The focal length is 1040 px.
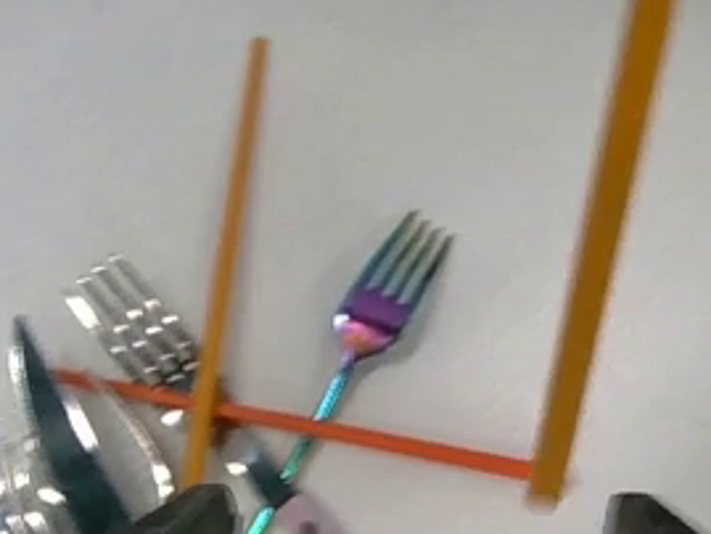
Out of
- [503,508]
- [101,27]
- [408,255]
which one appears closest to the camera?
[503,508]

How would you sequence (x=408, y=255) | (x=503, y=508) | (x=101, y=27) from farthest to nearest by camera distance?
(x=101, y=27) → (x=408, y=255) → (x=503, y=508)

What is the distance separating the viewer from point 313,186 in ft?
1.267

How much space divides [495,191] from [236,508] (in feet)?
0.491

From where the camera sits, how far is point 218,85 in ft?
1.300

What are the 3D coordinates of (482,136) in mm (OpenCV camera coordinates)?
(49, -49, 397)

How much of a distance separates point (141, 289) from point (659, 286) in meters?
0.188

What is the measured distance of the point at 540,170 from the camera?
0.394m

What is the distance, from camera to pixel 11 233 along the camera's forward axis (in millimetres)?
374

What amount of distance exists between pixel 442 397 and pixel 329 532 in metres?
0.063

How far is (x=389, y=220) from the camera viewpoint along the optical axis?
1.259 ft

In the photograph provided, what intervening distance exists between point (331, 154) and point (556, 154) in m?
0.085

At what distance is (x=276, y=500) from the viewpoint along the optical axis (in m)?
0.343

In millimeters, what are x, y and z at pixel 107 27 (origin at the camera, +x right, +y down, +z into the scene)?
(-90, -86, 401)

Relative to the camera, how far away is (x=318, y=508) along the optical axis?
348 millimetres

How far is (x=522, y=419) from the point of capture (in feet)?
1.189

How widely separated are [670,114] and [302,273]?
158mm

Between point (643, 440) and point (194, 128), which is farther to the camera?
point (194, 128)

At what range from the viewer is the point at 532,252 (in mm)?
383

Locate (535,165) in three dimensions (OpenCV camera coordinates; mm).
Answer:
(69, -38, 394)

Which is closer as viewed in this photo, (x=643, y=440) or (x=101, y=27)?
(x=643, y=440)

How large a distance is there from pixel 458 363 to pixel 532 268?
46 millimetres

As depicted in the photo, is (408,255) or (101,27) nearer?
(408,255)
